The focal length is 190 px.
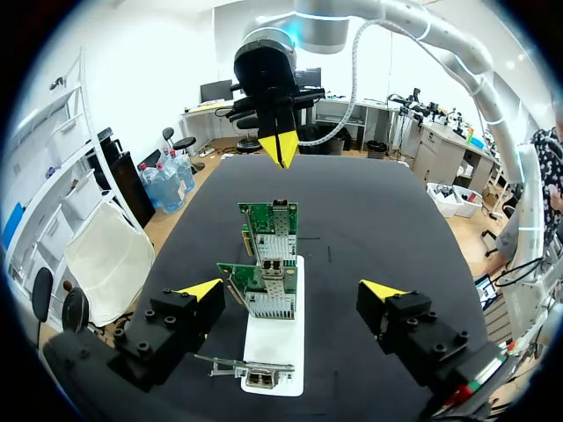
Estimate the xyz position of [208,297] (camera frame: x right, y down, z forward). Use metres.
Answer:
(-0.041, 0.041, 0.079)

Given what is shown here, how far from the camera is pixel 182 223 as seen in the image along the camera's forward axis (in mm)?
382

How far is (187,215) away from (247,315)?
0.935 ft

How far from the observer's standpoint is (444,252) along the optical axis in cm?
29.6

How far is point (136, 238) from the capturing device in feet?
2.220

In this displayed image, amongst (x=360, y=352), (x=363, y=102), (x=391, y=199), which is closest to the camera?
(x=360, y=352)

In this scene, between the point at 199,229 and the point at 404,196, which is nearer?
the point at 199,229

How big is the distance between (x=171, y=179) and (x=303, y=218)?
159.1 cm

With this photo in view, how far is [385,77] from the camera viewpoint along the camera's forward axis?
6.171 ft

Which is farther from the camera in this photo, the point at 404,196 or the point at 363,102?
the point at 363,102

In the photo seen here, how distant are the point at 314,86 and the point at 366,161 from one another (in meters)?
2.062

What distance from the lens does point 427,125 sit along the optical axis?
1385mm

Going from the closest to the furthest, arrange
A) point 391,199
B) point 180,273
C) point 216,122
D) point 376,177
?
1. point 180,273
2. point 391,199
3. point 376,177
4. point 216,122

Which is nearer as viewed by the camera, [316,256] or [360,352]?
[360,352]

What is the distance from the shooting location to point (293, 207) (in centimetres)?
19.8

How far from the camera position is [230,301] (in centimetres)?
25.6

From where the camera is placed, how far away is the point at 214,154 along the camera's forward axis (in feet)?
8.390

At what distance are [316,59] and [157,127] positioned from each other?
2342 millimetres

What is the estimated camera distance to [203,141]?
9.141 ft

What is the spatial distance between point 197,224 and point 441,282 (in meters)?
0.525

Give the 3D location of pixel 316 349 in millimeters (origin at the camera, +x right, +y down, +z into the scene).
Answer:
(35, 182, 201)

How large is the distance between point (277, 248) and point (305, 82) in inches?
98.37

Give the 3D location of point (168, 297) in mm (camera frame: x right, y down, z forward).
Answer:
(-52, 35, 60)
